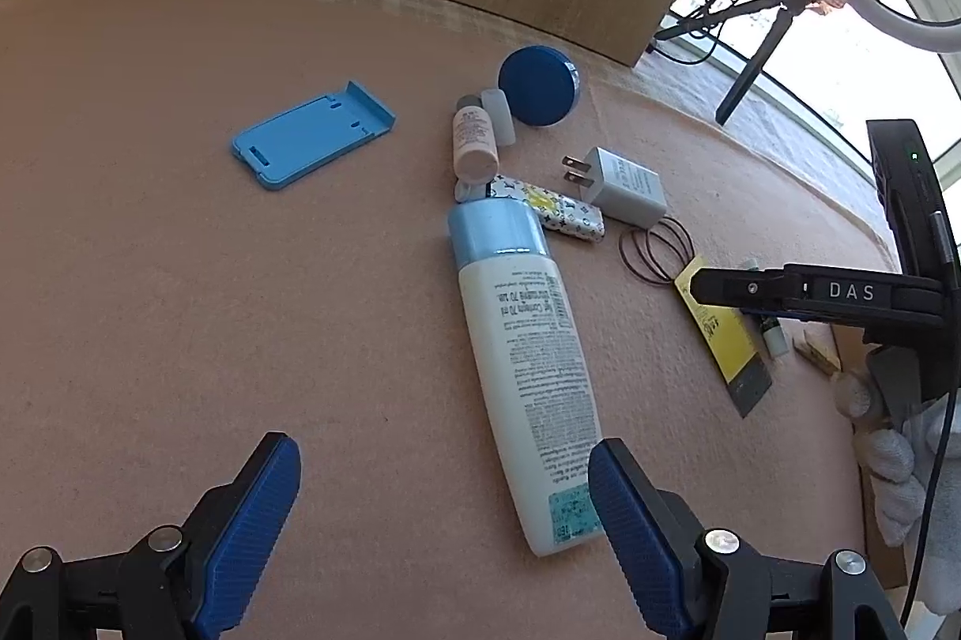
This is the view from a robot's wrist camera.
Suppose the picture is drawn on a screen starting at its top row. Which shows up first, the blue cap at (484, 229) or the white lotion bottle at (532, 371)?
the blue cap
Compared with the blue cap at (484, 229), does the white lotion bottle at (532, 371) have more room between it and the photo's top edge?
yes
